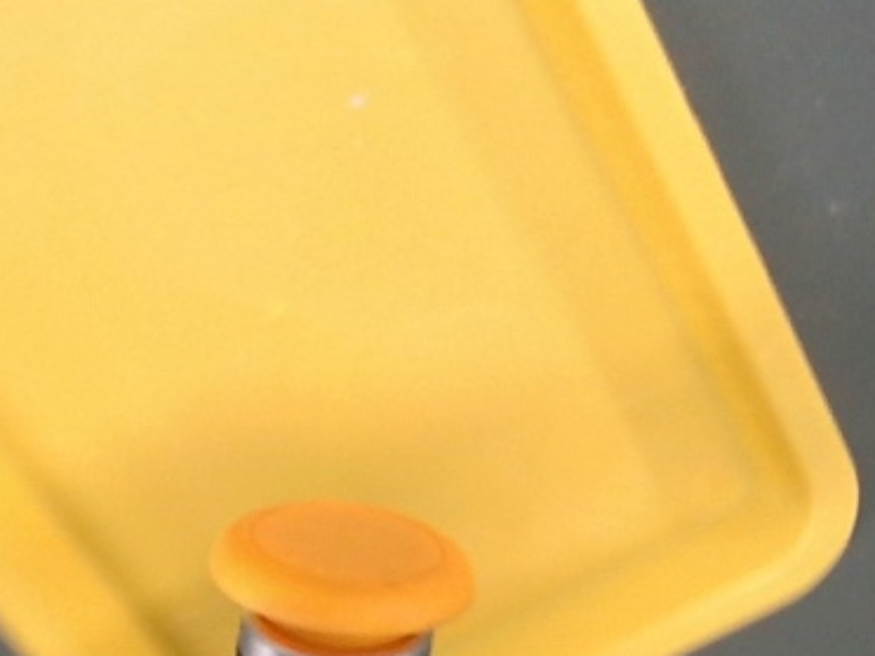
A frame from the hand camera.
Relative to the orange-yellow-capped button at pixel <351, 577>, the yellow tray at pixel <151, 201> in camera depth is farther.
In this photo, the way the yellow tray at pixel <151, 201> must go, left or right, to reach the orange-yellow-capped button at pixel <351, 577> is right.
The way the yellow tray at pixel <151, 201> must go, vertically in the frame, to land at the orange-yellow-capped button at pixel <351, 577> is down.
